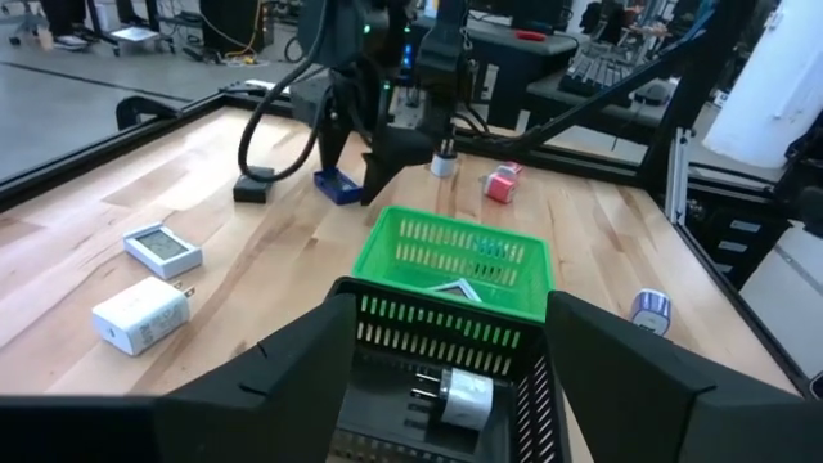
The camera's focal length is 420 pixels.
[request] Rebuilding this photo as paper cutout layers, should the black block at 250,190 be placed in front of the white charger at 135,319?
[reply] no
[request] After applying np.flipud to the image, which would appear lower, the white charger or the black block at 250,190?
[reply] the black block
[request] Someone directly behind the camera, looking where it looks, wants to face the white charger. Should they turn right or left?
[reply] left
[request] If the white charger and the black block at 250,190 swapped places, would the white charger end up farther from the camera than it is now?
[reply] yes
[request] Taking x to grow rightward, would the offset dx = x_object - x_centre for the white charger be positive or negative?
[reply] negative
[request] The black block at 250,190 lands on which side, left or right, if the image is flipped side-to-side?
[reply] right
